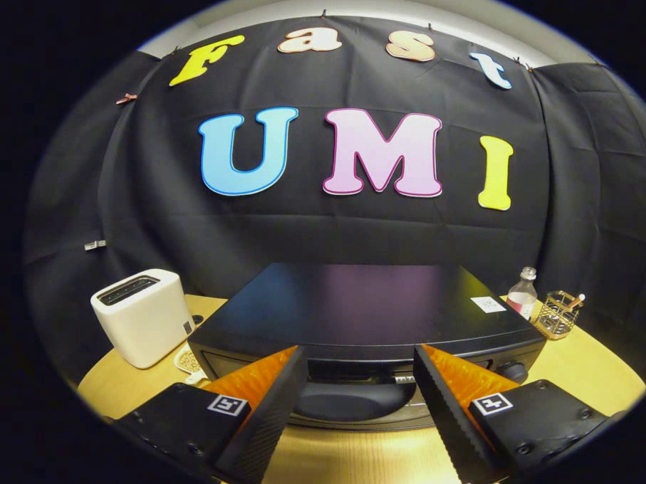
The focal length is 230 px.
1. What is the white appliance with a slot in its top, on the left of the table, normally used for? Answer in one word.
Toasting
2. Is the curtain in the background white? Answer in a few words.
No, it's black.
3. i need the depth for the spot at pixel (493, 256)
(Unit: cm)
67.4 cm
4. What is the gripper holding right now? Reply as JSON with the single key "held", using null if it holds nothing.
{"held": null}
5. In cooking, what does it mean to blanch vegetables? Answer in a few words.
Boil briefly, then cool quickly
